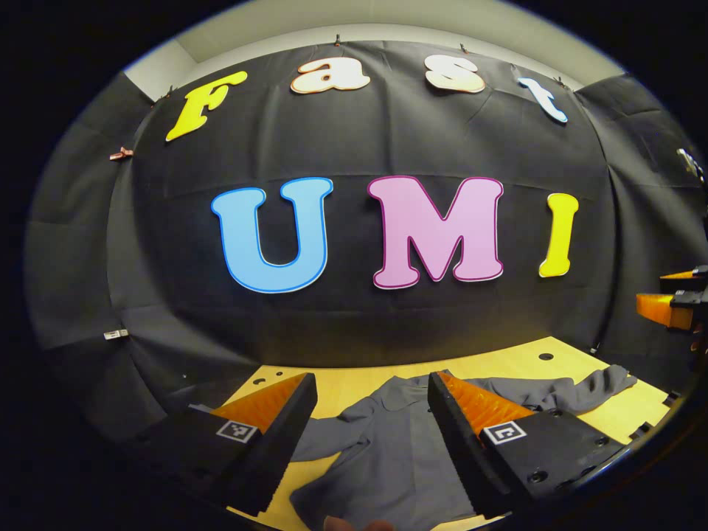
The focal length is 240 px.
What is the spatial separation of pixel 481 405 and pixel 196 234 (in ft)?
2.428

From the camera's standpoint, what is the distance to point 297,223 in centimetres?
56.7

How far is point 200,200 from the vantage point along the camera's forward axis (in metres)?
0.556

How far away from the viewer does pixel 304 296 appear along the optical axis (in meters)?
0.609

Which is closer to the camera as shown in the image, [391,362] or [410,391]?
[410,391]

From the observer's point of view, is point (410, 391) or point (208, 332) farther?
point (208, 332)

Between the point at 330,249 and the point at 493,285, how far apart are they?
1.510ft

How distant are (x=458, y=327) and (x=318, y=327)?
400 mm

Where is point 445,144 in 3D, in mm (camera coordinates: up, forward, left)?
(364, 509, -230)

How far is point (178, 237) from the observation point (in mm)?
577

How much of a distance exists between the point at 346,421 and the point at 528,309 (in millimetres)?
652

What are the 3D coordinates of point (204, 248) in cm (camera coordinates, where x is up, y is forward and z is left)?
(5.9, 58.2, 43.1)

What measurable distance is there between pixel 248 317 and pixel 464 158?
78.1 centimetres

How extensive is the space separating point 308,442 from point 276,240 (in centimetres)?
54.9

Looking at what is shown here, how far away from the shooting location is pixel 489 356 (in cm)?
62.7

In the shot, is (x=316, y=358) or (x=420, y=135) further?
(x=316, y=358)

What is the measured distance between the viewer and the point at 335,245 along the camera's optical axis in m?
0.577

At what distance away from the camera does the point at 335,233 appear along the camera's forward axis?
1.877ft

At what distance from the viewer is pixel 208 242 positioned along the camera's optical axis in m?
0.578

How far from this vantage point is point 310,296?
0.609m

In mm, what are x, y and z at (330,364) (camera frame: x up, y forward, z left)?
(-354, 683, 81)
